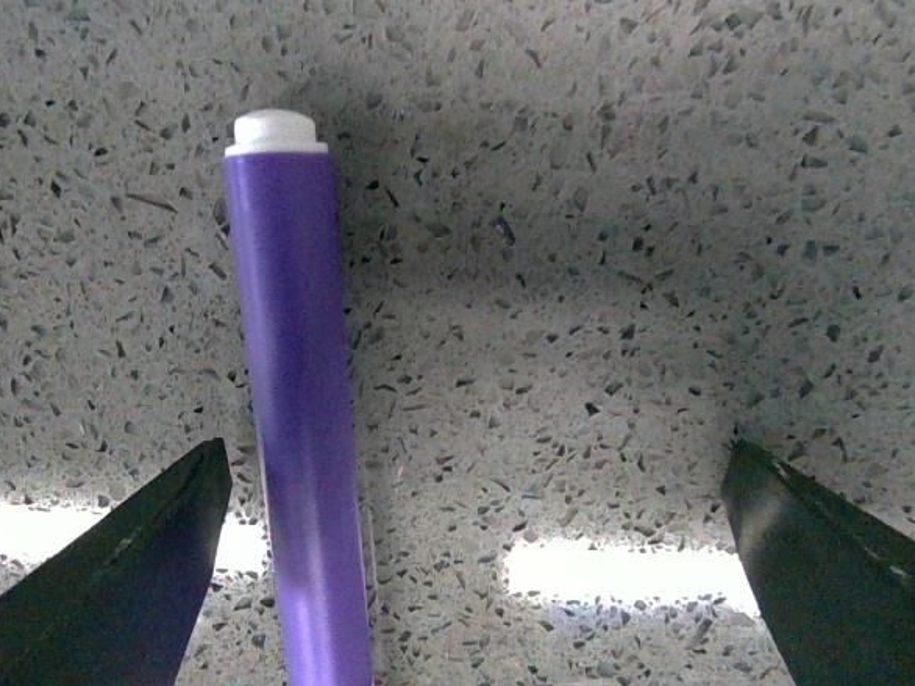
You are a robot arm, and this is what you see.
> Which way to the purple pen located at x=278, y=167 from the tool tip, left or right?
Left, that's it.
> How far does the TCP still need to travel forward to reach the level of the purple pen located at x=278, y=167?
About 0.009 m.
